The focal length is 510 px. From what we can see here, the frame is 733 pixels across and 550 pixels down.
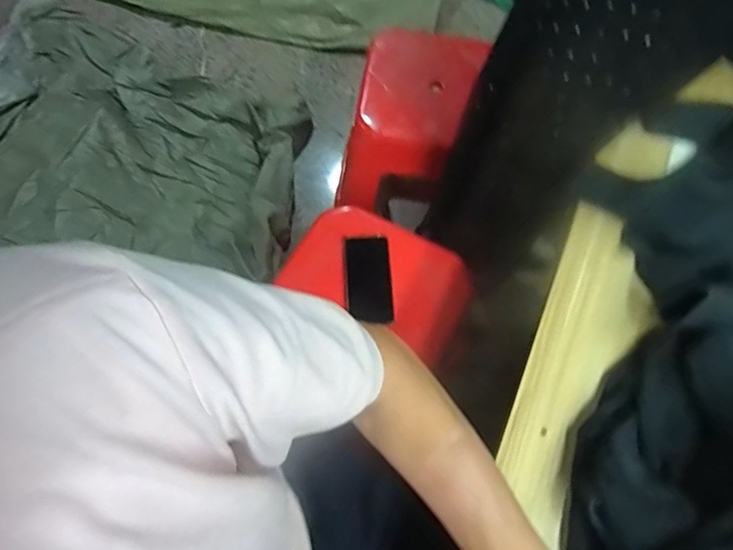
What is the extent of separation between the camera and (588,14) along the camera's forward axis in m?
0.56

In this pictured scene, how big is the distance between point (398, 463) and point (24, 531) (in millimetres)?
272

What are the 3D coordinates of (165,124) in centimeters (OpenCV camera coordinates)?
(-60.8, -45.4, 153.4)

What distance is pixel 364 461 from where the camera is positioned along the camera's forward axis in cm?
56.0

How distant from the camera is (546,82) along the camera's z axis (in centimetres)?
63.2

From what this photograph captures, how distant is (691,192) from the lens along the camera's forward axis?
0.63 m

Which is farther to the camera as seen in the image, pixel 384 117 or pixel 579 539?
pixel 384 117

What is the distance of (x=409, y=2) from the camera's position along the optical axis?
1759 millimetres

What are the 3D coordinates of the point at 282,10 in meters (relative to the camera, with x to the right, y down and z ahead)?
(-0.285, -0.894, 1.712)

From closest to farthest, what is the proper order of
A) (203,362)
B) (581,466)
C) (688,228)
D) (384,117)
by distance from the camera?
1. (203,362)
2. (581,466)
3. (688,228)
4. (384,117)

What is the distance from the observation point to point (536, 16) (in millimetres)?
630

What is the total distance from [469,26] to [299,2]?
59.8 cm

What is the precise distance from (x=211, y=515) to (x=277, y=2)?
6.155 ft

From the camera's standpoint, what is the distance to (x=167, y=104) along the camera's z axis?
1561 millimetres

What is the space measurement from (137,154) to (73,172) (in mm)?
202

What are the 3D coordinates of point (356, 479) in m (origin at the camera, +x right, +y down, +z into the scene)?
(-0.011, 0.223, 0.553)

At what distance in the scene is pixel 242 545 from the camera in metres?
0.31

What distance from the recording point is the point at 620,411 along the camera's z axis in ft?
1.73

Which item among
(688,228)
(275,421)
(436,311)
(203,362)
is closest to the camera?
(203,362)

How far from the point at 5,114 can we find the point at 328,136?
97.2 cm

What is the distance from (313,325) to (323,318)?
0.01 metres

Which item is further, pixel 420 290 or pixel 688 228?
pixel 420 290

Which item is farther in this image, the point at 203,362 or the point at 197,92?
the point at 197,92
